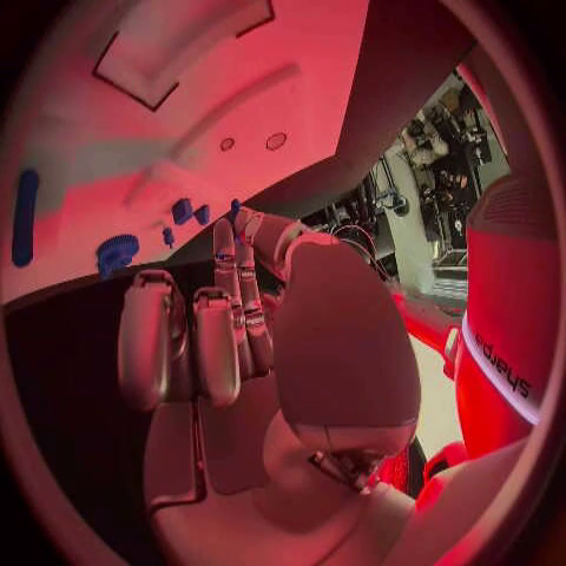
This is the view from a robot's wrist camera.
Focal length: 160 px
Query: distance camera point (216, 199)
Result: 19.8 cm
Query: please estimate depth for point (357, 206)
Result: 56.5 cm
Query: Point (204, 169) is less than 20 cm from camera, true?
Result: Yes
Query: Quick one: depth of point (164, 231)?
Result: 17.5 cm
Query: For this image, determine the depth of point (146, 212).
Result: 13.5 cm
Query: Estimate the real-world distance between point (357, 206) and point (216, 199).
Result: 56.2 cm
